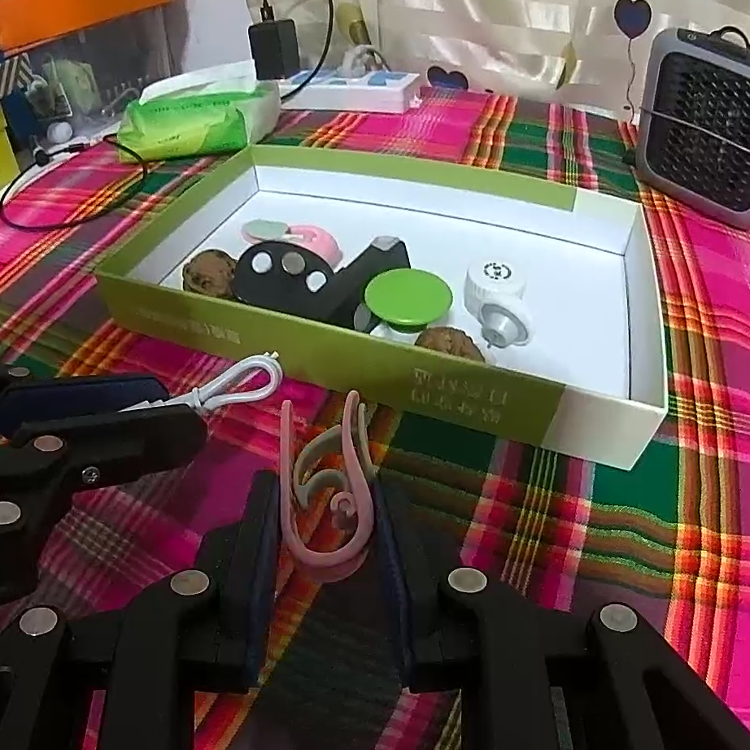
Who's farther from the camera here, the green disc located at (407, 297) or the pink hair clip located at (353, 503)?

the green disc

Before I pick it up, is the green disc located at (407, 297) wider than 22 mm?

yep

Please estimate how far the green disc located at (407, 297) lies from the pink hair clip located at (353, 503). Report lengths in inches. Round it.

4 in

